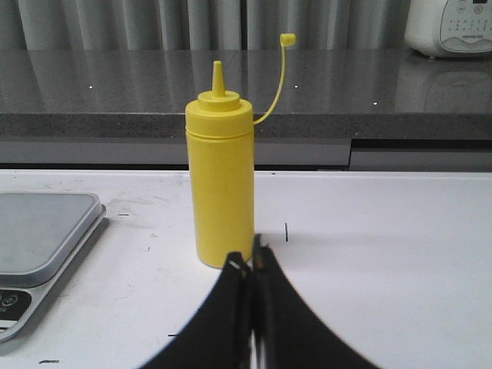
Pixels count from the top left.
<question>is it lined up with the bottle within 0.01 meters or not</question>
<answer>Nope.</answer>
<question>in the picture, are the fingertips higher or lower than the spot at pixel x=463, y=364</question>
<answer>Higher.</answer>
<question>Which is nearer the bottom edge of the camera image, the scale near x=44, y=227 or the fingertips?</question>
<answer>The fingertips.</answer>
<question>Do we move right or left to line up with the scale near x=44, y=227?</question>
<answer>Left.</answer>
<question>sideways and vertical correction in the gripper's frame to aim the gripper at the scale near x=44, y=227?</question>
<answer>Left by 0.213 meters, then down by 0.120 meters.</answer>
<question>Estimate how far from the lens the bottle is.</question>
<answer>0.319 meters.</answer>
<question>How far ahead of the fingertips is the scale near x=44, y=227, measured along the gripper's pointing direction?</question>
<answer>0.256 meters.</answer>
